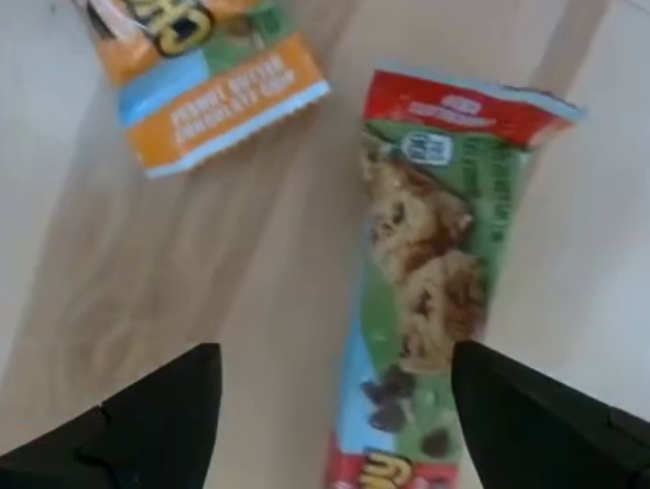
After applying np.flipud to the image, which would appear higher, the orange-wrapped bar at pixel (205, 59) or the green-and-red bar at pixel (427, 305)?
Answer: the green-and-red bar
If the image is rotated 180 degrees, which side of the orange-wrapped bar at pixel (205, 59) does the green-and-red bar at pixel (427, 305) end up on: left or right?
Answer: left
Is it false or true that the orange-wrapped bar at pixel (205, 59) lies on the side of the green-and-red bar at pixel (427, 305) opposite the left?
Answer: false
